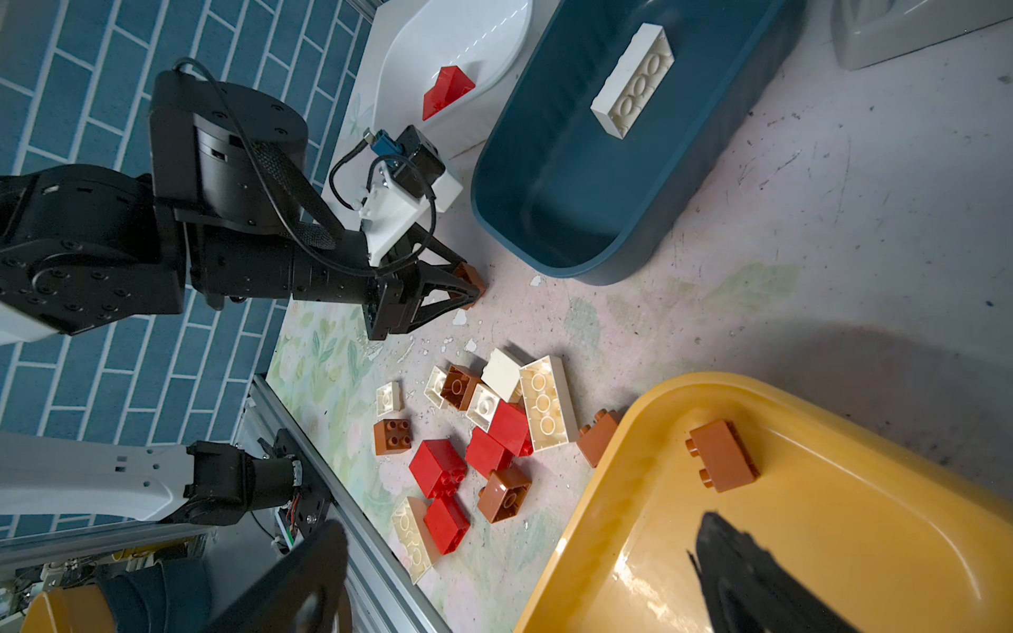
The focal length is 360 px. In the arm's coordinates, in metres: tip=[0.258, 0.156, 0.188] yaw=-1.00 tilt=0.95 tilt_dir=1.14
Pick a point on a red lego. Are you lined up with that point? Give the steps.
Red lego: pixel (438, 467)
Going straight down, the gripper lands at: (676, 480)
Error right in the image ~ -0.197 m
Error up in the image ~ 0.004 m
Image right, in the arm's axes = (cos(yaw), sin(yaw)) = (cos(-1.00), sin(-1.00)) = (0.540, -0.841)
Image up, in the arm's axes = (-sin(yaw), cos(yaw)) = (0.841, 0.540)
Move = error right * image right + error up * image up = -0.197 * (0.540, -0.841) + 0.004 * (0.841, 0.540) = (-0.103, 0.168) m
New position = tip + move = (0.258, 0.156) + (-0.103, 0.168) = (0.155, 0.324) m
Distance to move = sqrt((-0.103)**2 + 0.168**2) = 0.197 m
Lined up (within 0.02 m)? 0.197 >= 0.02, so no
